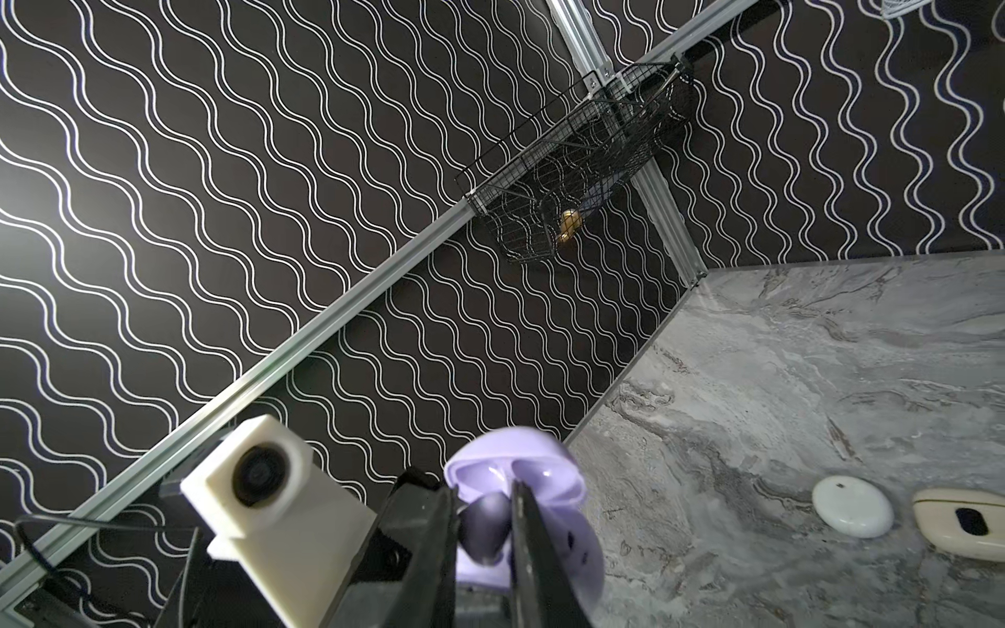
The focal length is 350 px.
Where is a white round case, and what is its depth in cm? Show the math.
Position in the image: (852, 506)
Edge pixels: (839, 531), (866, 481)
Size in pixels = sqrt((866 - 839)^2 + (531 - 481)^2) = 57 px
Actual size ≈ 4.8 cm
Distance from the camera = focal length * actual size / size in pixels = 350 * 4.8 / 57 = 29.5 cm
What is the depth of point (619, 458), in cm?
50.3
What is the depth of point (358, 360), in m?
0.500
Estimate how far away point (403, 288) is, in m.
0.524
